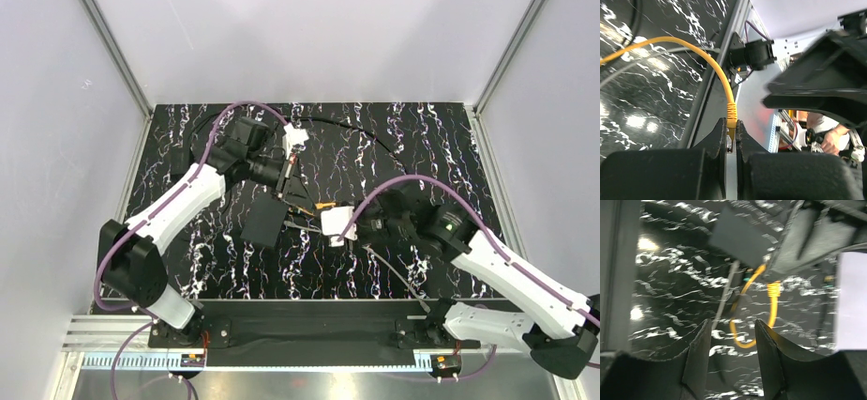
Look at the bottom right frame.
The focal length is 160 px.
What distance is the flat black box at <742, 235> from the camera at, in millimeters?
413 millimeters
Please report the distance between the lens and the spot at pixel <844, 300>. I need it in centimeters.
64 centimeters
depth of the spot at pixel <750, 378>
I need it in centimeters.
46 centimeters
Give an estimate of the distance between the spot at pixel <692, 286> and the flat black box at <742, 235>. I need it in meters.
0.18 meters
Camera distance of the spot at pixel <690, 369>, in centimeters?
8 centimeters
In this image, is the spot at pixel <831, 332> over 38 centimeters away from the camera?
yes
